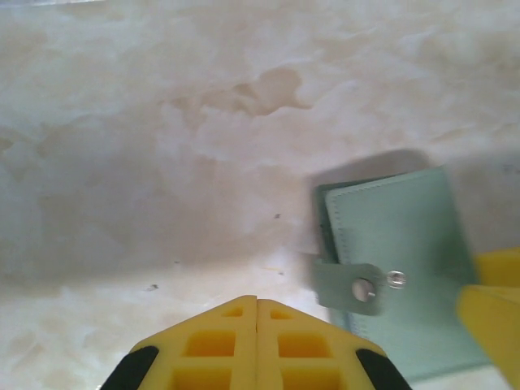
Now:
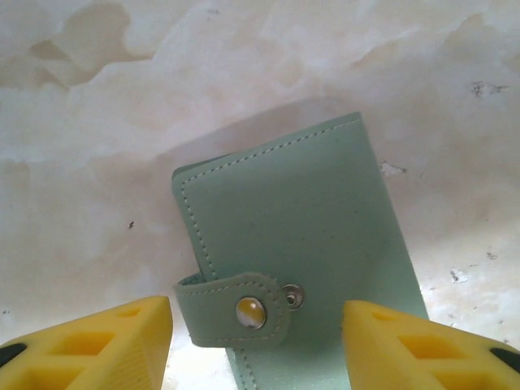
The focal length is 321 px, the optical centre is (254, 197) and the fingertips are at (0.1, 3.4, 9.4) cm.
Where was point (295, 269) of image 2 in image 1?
[397, 258]
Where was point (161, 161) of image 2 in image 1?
[305, 176]
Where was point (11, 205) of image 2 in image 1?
[198, 186]
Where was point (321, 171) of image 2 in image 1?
[419, 200]
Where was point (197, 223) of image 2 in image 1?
[340, 224]
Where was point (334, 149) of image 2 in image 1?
[427, 188]
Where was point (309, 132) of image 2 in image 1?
[412, 176]
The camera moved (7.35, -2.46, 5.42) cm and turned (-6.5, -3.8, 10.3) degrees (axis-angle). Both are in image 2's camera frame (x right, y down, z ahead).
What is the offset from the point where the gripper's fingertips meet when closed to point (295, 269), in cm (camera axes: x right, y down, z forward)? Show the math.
In image 1: (397, 258)
Lens distortion: small
Corrected for the turn = (397, 258) rotated by (6.5, 3.8, -10.3) degrees = (427, 194)
Shift in x = 427 − 295 = 132 px
Pixels from centre = 427 − 254 = 173 px
Depth = (focal length × move right − pixels from centre × move ahead) / shift = (321 × 7.35 − 173 × 5.42) / 132 = (2359.35 − 937.66) / 132 = 1421.69 / 132 = 10.8 cm
Right of the camera = (x − centre x) × depth / focal length = (295 − 254) × 10.8 / 321 = 1.4 cm
Down from the camera = (y − centre y) × depth / focal length = (269 − 197) × 10.8 / 321 = 2.4 cm
From the fingertips = (right, down, depth) − fingertips = (1.4, 2.4, 10.8) − (0.1, 3.4, 9.4) = (1.3, -1.0, 1.4) cm
Would closing now pinch that exact spot? no
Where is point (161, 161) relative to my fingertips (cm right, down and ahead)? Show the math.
In image 1: (305, 176)
Lens distortion: small
Corrected for the turn = (305, 176) rotated by (6.5, 3.8, -10.3) degrees = (320, 128)
Shift in x = 320 − 161 = 159 px
Pixels from centre = 320 − 254 = 66 px
Depth = (focal length × move right − pixels from centre × move ahead) / shift = (321 × 7.35 − 66 × 5.42) / 159 = (2359.35 − 357.72) / 159 = 2001.63 / 159 = 12.6 cm
Right of the camera = (x − centre x) × depth / focal length = (161 − 254) × 12.6 / 321 = -3.7 cm
Down from the camera = (y − centre y) × depth / focal length = (161 − 197) × 12.6 / 321 = -1.4 cm
From the fingertips = (right, down, depth) − fingertips = (-3.7, -1.4, 12.6) − (0.1, 3.4, 9.4) = (-3.8, -4.8, 3.2) cm
Would closing now pinch that exact spot? no
